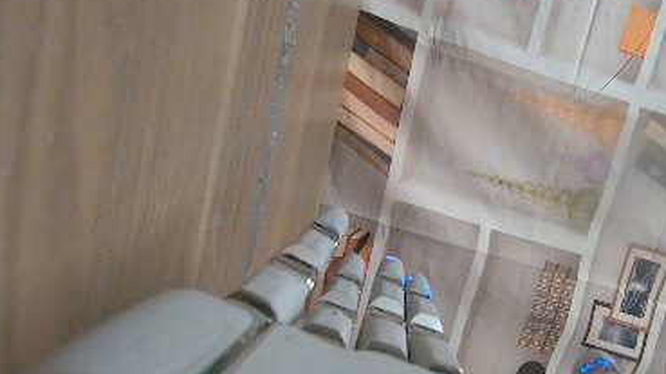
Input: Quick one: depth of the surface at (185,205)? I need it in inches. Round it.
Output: 9
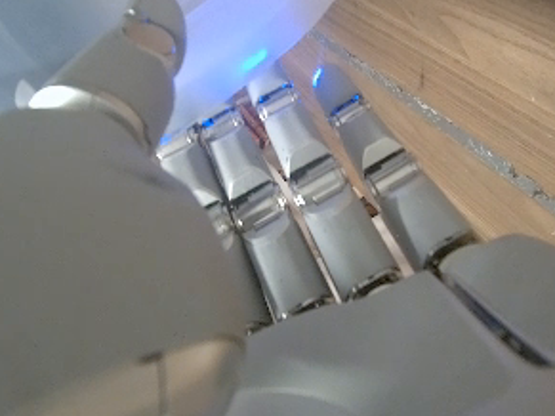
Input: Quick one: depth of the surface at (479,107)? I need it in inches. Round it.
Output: 14
